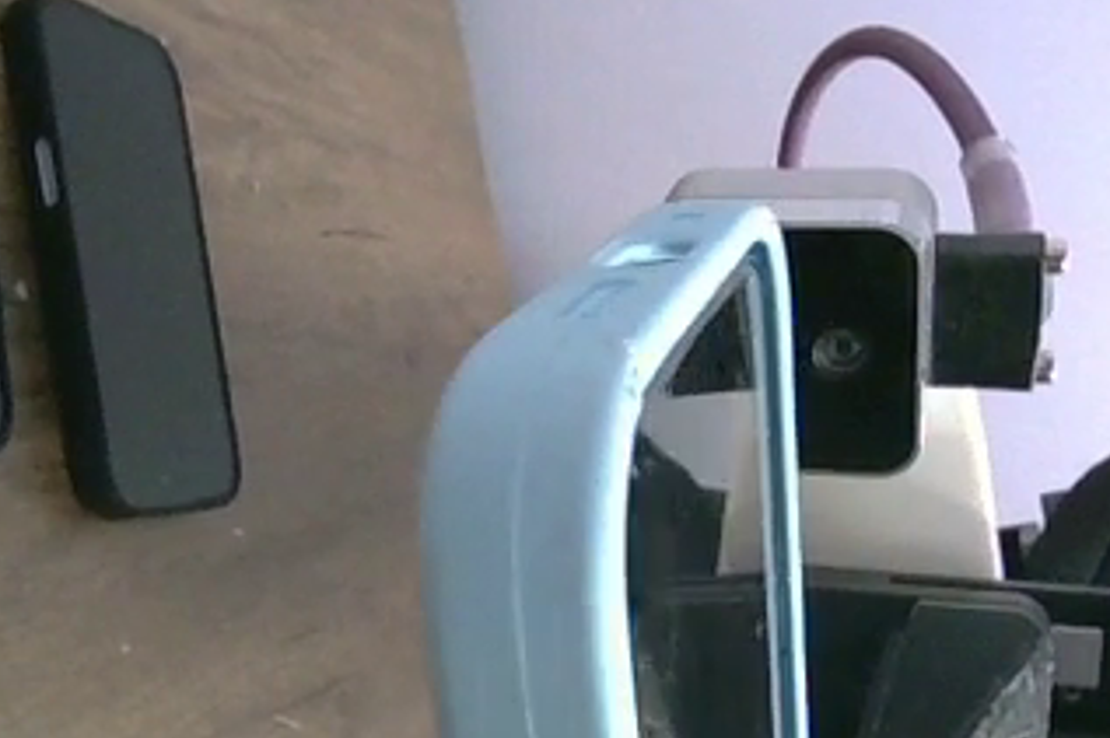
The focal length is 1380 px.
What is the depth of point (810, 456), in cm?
21.4
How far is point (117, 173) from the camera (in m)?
0.401
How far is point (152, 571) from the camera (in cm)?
41.0
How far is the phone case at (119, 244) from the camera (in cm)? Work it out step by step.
Actual span: about 15.0 cm
Opposite edges: (83, 4), (161, 512)
Span in pixels = sqrt((161 - 83)^2 + (512 - 4)^2) = 514 px
Distance = focal length * actual span / span in pixels = 1380 * 15.0 / 514 = 40.3 cm
